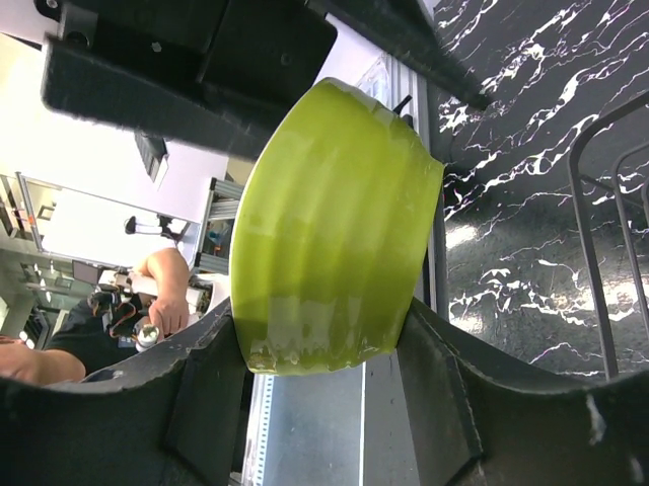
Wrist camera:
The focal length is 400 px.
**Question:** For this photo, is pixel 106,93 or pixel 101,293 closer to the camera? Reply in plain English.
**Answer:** Pixel 106,93 is closer.

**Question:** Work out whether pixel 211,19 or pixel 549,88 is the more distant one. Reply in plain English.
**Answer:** Pixel 549,88 is further.

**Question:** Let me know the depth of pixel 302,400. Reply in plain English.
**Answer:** Looks like 27.9 inches.

